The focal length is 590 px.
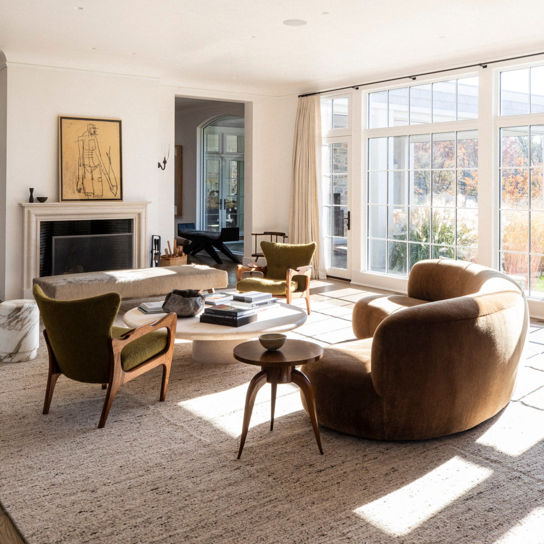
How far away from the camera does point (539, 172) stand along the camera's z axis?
6.24 meters

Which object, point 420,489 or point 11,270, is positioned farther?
point 11,270

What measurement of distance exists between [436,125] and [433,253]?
1589mm

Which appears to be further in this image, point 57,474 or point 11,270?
point 11,270

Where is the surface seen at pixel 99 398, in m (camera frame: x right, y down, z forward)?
(-1.15, 0.84, 3.91)

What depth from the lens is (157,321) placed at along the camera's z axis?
147 inches

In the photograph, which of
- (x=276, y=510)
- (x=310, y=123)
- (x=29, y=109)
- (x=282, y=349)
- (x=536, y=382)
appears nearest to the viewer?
(x=276, y=510)

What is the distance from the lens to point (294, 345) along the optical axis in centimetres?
330

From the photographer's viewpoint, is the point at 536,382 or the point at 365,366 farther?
the point at 536,382

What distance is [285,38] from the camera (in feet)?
20.3

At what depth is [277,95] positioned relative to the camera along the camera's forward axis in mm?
9516

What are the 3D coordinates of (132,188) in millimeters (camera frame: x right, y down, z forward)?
(-1923, -1147, 8070)

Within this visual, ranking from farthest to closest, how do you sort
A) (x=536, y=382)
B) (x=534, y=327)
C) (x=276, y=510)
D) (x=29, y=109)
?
1. (x=29, y=109)
2. (x=534, y=327)
3. (x=536, y=382)
4. (x=276, y=510)

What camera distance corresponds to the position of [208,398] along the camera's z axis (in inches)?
154

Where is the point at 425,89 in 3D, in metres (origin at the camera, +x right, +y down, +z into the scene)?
(1.95, -2.31, 7.44)

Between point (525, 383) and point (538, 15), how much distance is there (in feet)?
11.1

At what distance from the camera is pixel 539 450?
10.2 feet

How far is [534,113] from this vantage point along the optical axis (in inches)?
244

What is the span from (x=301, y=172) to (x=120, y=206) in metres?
2.83

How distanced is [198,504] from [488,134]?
5.57 metres

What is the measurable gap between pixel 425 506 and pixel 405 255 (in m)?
5.61

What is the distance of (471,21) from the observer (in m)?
5.57

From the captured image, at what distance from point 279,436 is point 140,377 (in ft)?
4.78
